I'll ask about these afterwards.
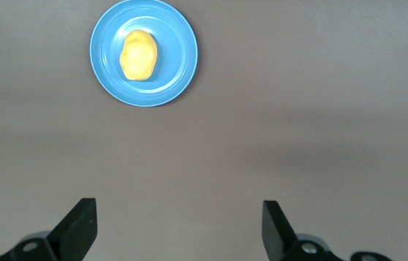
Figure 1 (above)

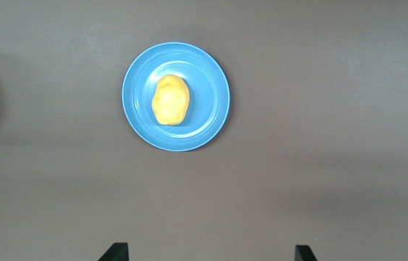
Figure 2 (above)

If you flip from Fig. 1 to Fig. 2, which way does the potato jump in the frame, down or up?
down

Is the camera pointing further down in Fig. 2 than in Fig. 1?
no

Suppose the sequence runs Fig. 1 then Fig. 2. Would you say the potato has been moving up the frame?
no

